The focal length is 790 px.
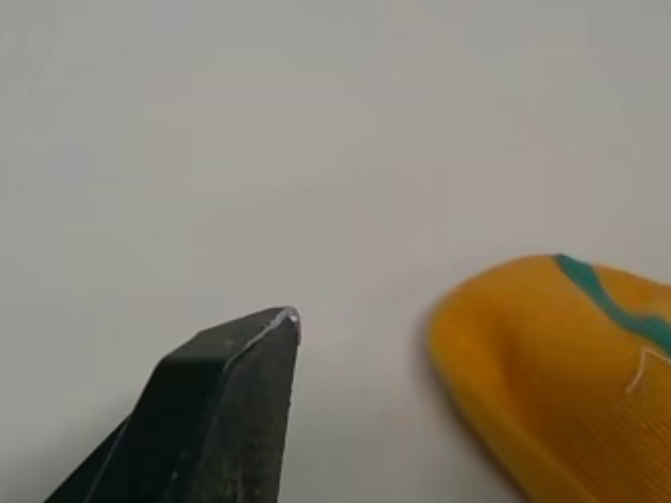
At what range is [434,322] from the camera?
0.146 metres

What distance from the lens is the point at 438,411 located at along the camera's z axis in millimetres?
137

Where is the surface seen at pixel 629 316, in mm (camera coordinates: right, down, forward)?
(55, 12, 142)

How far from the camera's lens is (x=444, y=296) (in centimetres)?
15.4

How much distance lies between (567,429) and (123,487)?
8.6 centimetres

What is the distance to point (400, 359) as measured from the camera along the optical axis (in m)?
0.142

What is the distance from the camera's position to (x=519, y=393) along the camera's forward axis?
0.135 metres

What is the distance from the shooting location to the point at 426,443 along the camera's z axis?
132mm

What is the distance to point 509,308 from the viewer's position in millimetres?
142

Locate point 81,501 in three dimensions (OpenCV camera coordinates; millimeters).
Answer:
(-20, 20, 66)

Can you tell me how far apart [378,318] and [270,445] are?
2.46 inches

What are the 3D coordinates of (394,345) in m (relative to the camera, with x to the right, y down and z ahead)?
(0.011, 0.017, 0.144)

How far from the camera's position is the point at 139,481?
6.4 cm

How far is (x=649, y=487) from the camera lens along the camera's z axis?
12.3 cm

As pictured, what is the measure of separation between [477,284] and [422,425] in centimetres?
3.1
